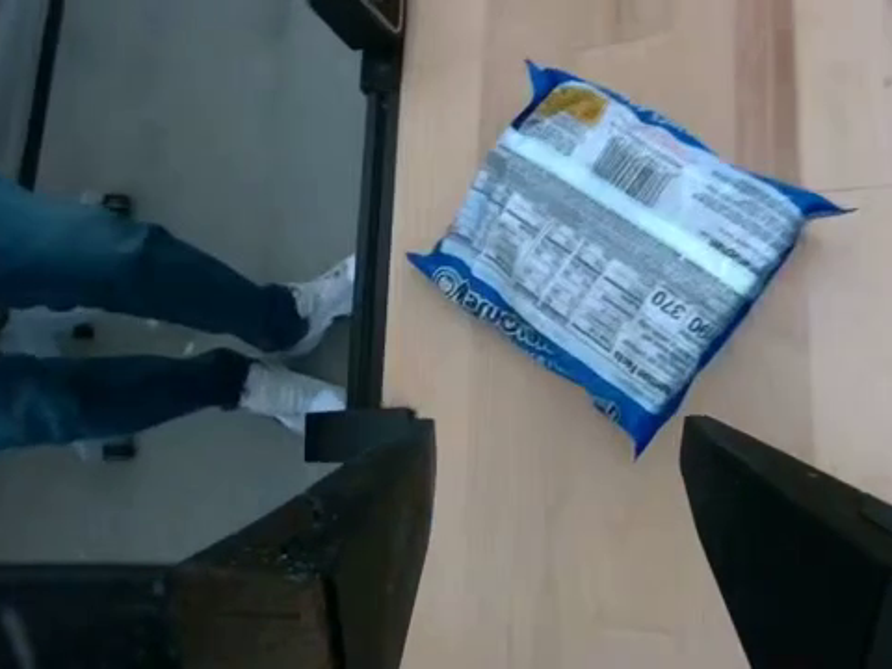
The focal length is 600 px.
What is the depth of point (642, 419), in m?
0.225
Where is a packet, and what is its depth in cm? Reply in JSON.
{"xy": [614, 249], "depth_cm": 23.4}
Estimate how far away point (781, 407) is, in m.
0.232
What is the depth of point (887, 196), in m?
0.230
